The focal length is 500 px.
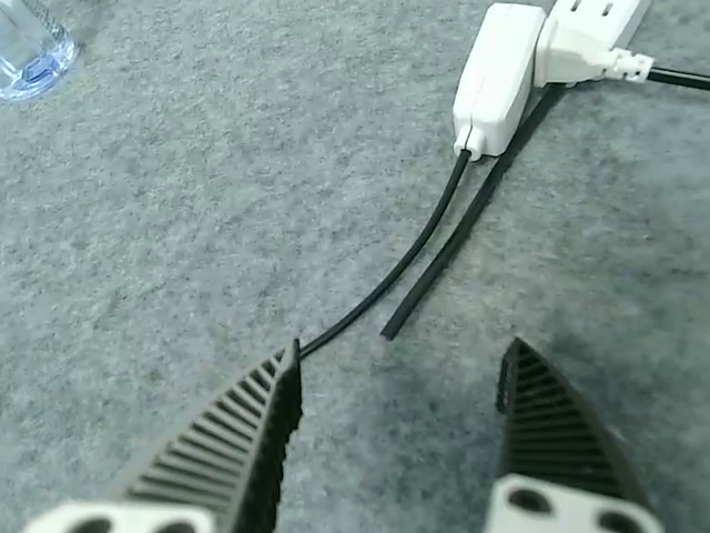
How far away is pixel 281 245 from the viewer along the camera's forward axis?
8.16 inches

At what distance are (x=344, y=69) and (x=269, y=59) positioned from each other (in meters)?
0.049

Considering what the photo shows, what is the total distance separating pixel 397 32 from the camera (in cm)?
25.5

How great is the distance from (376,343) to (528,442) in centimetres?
8.7

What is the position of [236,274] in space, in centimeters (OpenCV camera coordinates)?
(-4.8, 0.3, 20.7)

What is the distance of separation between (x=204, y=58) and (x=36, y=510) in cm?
23.9

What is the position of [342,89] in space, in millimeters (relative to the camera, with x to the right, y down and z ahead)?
(-5, -88, 245)

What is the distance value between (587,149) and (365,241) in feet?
0.297

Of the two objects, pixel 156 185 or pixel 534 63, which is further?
pixel 156 185

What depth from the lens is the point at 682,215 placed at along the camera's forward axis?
6.53 inches

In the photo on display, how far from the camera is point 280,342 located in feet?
0.607

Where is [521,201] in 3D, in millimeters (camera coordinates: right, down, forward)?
(63, -25, 186)

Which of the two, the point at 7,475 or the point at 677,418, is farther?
the point at 7,475

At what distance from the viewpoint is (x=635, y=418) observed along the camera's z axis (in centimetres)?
14.2

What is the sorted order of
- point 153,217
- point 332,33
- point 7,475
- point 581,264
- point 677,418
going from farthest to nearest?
point 332,33 → point 153,217 → point 7,475 → point 581,264 → point 677,418

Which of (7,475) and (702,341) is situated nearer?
(702,341)

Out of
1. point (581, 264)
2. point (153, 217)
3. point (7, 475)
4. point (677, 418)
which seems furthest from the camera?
point (153, 217)

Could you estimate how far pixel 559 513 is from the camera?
73 millimetres

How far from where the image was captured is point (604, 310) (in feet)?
0.520

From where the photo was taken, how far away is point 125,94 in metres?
0.296

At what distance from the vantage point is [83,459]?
18.5 centimetres

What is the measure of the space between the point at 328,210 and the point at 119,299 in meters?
0.099

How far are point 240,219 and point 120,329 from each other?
0.223 ft
